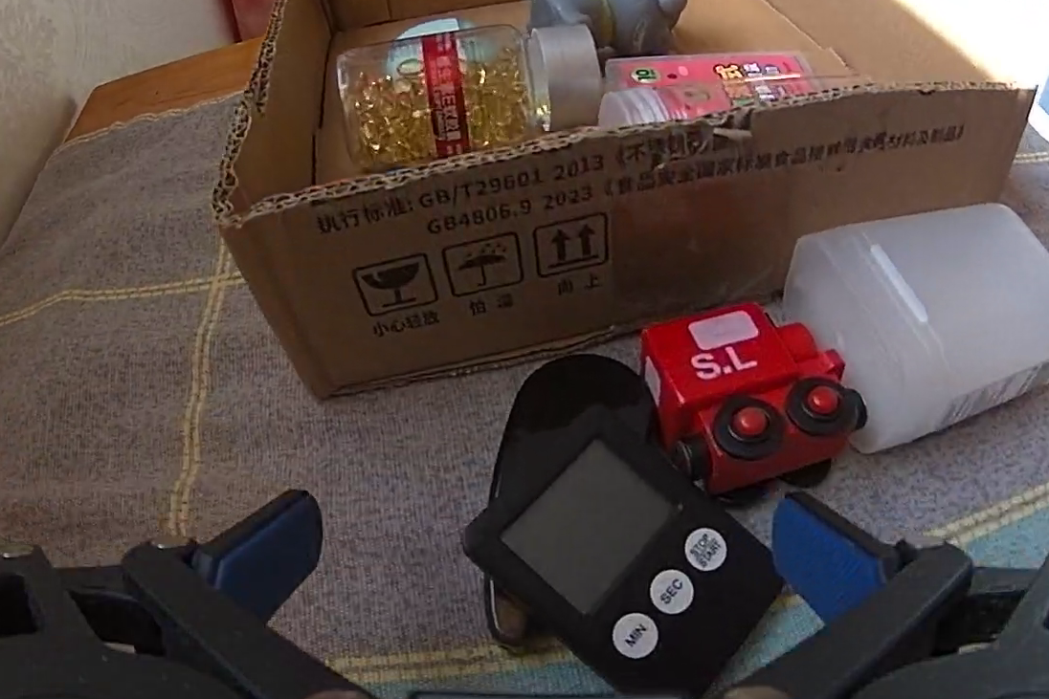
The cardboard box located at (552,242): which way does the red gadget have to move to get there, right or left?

Left.

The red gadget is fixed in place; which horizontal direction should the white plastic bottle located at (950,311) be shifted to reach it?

Left.

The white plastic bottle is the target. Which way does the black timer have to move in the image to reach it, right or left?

Right.

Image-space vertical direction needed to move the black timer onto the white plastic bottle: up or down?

Up.

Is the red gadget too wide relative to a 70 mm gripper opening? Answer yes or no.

No.

